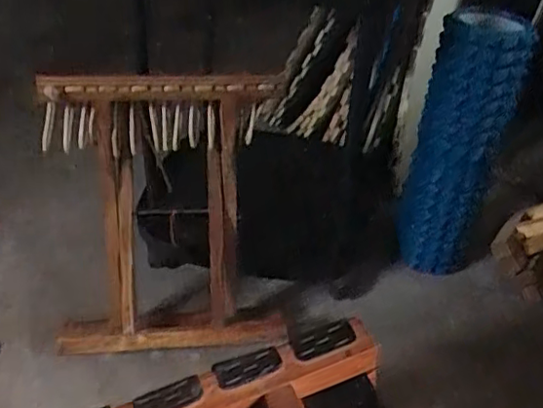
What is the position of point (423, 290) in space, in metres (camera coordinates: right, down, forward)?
(0.266, 0.152, 1.064)

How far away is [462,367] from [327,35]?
0.725 meters

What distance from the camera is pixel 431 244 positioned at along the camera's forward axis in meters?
1.076

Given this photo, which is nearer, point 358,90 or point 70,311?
point 70,311

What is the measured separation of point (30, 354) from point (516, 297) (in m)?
0.777

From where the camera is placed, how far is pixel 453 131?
96.2cm

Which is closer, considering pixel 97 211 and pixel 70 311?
pixel 97 211

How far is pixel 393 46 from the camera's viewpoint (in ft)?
3.774

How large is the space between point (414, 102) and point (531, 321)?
46.5 centimetres

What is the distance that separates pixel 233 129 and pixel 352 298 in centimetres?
35.7

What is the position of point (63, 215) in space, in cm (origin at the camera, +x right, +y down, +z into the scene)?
(-30.7, 1.7, 91.7)

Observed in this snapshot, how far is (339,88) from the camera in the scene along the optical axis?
1360mm

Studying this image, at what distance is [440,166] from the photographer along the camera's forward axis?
3.249ft

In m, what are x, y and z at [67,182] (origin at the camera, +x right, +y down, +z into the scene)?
(-0.289, -0.031, 0.878)

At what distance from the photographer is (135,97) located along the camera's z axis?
852 millimetres

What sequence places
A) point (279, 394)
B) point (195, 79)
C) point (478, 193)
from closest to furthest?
point (279, 394)
point (195, 79)
point (478, 193)

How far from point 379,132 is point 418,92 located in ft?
0.467

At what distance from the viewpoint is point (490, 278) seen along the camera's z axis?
1.052m

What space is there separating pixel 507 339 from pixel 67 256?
720 mm

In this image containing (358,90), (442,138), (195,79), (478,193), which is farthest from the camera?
(358,90)

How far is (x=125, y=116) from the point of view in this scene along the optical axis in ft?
3.051

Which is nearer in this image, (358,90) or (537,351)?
(537,351)

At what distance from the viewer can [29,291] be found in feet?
3.369
